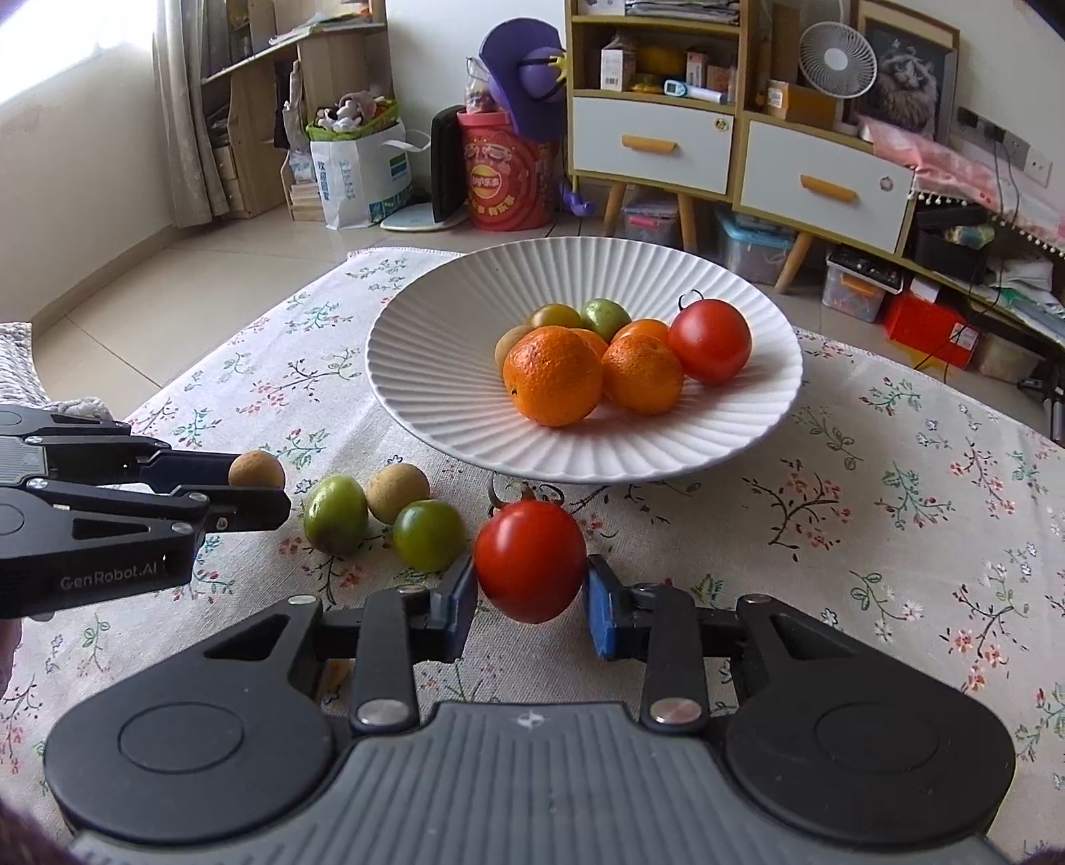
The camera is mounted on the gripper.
A grasp on the red tomato requires a jaw opening of about 3.0 cm.
Comparing how far the red tomato and the plate are from the camera, the nearer is the red tomato.
The straight-line distance between the red tomato at column 530, row 561 and the plate at column 433, row 372 is 12.8 cm.
